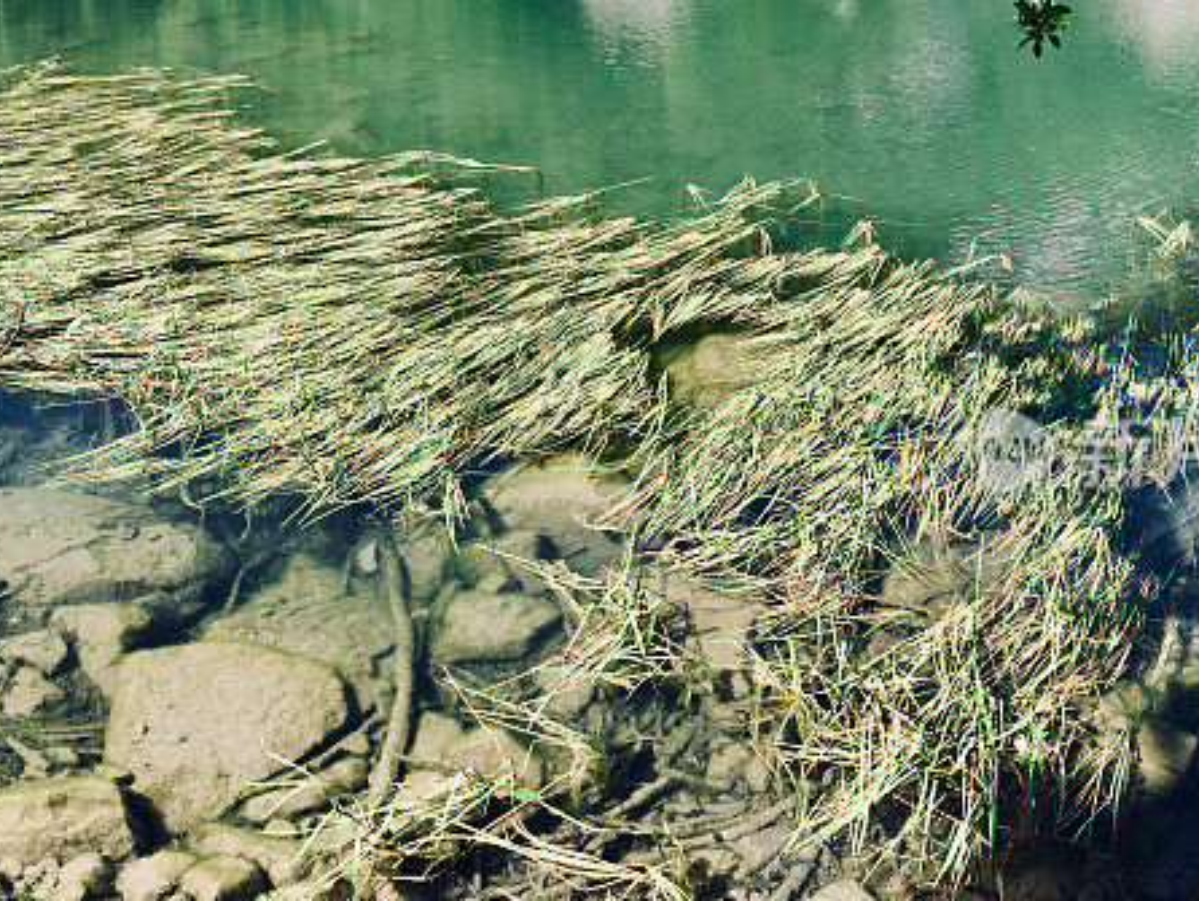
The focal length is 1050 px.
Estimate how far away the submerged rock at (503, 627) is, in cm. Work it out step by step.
Edges: (436, 626), (556, 626)
True size ≈ 31.0 cm
Size in pixels = 556 − 436 = 120 px
Depth = focal length × true size ÷ size in pixels = 1050 × 31.0 ÷ 120 = 271.2 cm
